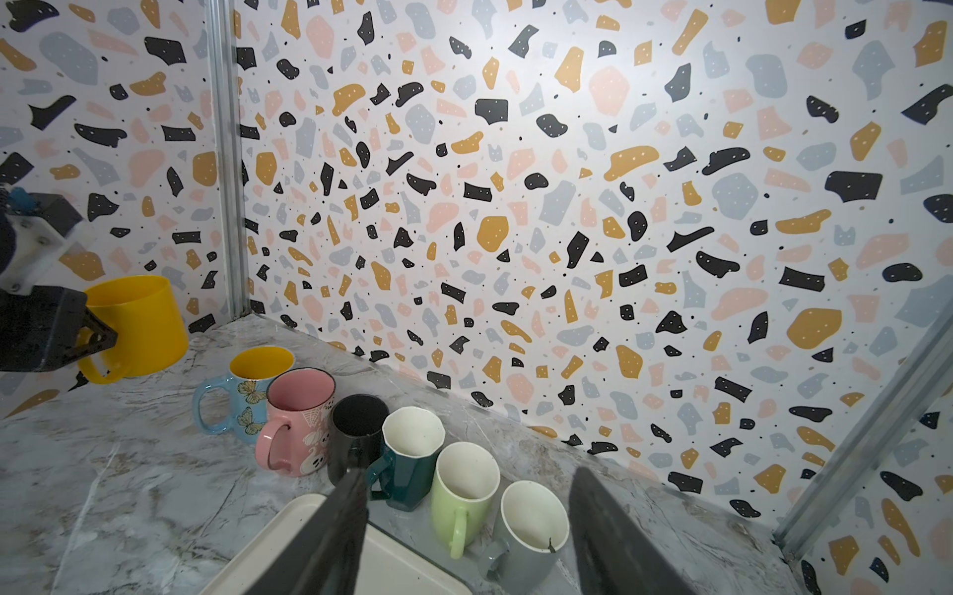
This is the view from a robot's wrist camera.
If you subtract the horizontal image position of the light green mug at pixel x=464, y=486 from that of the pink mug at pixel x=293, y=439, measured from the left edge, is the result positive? No.
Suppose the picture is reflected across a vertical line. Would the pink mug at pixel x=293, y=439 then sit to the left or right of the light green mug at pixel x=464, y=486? Right.
